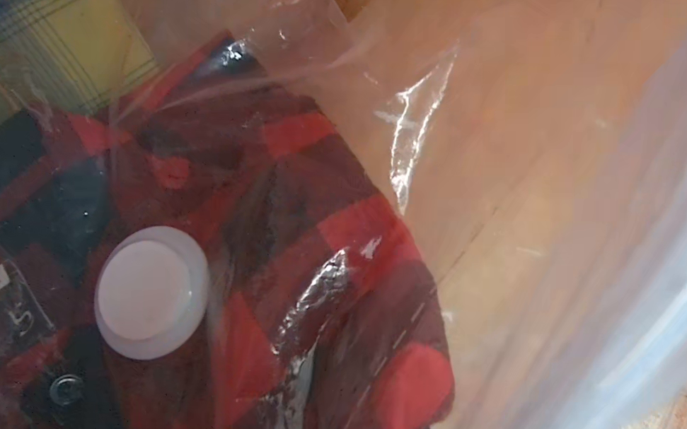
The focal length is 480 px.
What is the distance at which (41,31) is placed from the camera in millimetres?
259

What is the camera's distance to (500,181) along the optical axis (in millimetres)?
291

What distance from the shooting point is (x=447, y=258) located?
0.275m

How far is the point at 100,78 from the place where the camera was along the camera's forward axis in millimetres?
290
